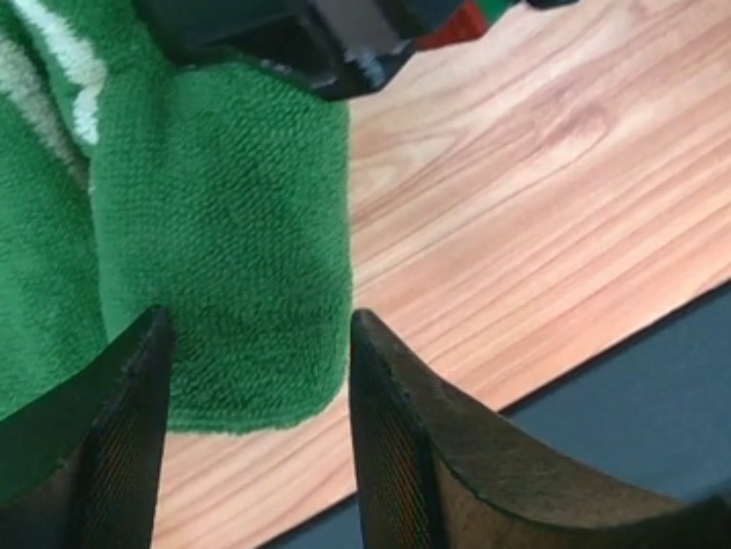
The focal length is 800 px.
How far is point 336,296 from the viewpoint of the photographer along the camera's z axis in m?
0.152

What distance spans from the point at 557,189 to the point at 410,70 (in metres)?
0.047

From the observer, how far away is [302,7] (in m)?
0.072

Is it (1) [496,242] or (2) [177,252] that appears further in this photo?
(1) [496,242]

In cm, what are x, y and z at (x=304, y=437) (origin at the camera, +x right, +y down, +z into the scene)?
(-1.7, 4.3, 21.6)

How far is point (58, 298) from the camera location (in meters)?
0.163

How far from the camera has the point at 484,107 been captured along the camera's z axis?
18.8 centimetres

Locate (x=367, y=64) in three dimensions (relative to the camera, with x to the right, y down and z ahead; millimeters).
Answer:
(0, -20, 75)

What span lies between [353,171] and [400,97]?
2.0 centimetres

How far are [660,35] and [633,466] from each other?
115 millimetres

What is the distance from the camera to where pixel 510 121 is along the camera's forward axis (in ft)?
0.624

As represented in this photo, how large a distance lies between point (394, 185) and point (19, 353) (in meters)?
0.093

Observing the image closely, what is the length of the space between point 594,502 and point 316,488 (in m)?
0.160

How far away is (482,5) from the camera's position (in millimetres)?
66

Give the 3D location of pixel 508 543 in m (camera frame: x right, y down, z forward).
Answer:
(0.010, 0.018, 0.057)

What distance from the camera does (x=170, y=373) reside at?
141mm

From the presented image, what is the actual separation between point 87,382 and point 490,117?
119mm

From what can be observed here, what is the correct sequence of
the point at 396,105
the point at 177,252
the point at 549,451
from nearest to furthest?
the point at 549,451 → the point at 177,252 → the point at 396,105

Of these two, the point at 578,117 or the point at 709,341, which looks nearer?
the point at 578,117

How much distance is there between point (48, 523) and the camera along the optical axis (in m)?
0.064

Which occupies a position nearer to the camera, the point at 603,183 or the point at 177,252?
the point at 177,252

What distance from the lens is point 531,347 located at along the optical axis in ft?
0.705

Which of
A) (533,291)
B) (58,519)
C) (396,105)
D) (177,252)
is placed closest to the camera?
(58,519)
